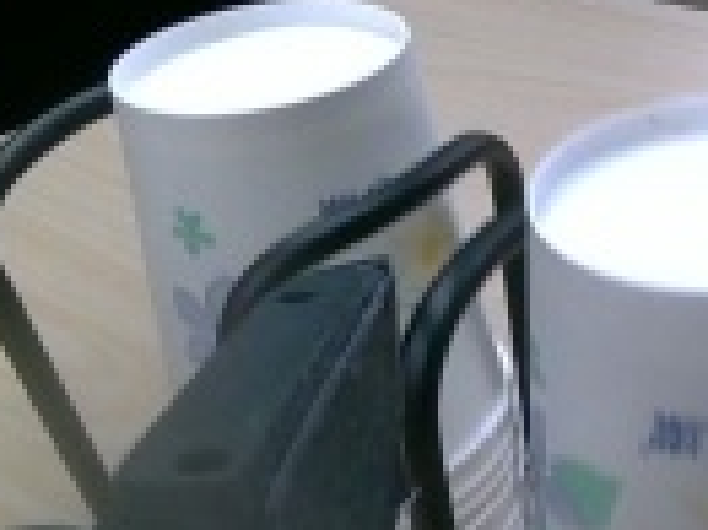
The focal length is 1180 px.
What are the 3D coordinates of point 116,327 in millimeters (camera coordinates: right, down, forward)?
(-77, 21, 425)

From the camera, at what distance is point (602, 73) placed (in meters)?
0.528

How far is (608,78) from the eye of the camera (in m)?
0.524

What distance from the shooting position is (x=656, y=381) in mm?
137

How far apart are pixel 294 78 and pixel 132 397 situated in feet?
0.666

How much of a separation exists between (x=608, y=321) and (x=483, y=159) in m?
0.076

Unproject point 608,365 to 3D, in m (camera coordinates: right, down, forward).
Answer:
(0.031, 0.012, 0.142)

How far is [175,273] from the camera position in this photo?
21.8cm

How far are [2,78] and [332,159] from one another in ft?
2.812

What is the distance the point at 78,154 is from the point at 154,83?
0.347 m

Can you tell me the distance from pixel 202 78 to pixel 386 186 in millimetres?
41

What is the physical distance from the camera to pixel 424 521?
17.4 cm

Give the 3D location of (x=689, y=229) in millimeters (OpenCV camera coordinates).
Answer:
(41, -4, 141)

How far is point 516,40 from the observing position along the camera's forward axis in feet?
1.896

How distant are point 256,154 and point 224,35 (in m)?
0.042

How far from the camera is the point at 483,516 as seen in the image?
246 mm

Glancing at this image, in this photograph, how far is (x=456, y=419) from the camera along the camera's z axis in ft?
0.758

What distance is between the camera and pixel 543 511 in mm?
170
